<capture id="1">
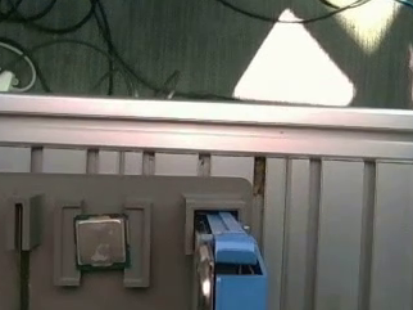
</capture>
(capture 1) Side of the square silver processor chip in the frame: left.
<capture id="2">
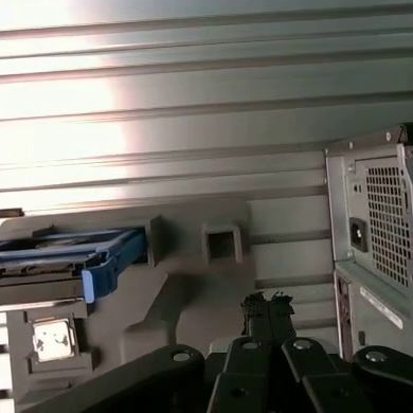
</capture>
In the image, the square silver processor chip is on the left.
